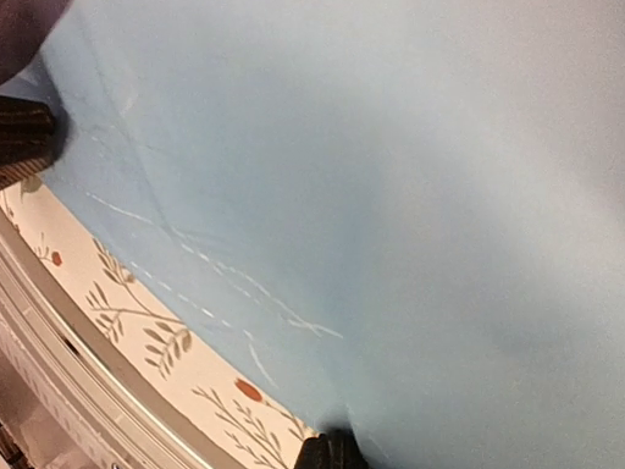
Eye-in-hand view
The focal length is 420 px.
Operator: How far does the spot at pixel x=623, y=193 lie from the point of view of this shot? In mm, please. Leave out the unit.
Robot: 43
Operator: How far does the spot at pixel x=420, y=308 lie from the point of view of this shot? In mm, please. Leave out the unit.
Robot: 66
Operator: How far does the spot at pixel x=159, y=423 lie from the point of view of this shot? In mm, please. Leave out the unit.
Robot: 137
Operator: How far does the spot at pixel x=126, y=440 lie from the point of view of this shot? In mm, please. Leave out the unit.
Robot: 164
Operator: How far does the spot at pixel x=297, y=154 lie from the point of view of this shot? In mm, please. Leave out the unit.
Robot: 66
